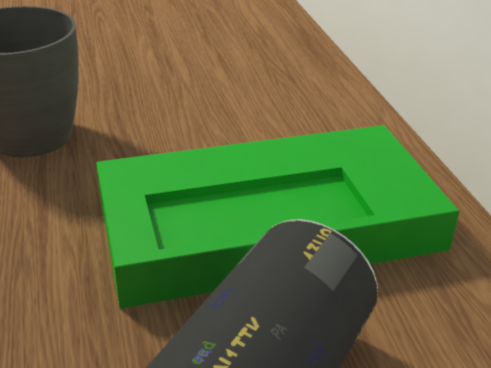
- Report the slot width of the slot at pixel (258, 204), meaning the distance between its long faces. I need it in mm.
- 51 mm
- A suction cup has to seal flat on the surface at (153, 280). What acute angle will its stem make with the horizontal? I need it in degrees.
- 0 deg
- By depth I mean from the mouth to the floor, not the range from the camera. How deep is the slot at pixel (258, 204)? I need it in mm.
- 7 mm
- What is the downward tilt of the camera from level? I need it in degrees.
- 35 deg
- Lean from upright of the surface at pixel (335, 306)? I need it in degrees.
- 43 deg
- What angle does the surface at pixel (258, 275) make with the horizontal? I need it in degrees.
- 15 deg
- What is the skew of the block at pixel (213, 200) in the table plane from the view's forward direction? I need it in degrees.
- 74 deg
